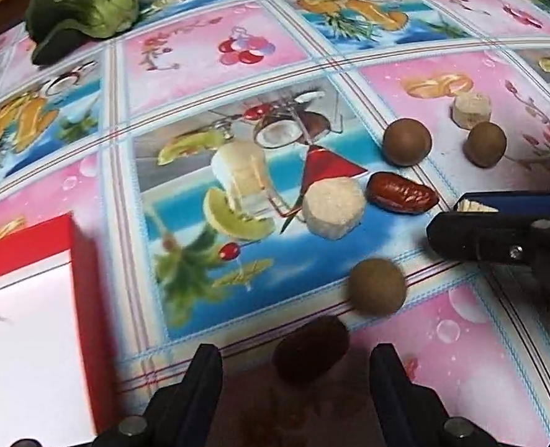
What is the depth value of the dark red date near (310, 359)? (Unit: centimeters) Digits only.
11.7
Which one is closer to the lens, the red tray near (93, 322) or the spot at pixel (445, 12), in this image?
red tray near (93, 322)
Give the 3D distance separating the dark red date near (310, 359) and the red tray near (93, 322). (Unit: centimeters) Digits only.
8.3
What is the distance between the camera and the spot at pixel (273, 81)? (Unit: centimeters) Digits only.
22.2
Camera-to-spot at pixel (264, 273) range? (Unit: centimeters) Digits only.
15.0
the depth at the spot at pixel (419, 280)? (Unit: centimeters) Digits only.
14.1
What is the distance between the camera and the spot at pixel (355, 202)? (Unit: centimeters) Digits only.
15.0
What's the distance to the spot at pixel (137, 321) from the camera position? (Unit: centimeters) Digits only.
14.3
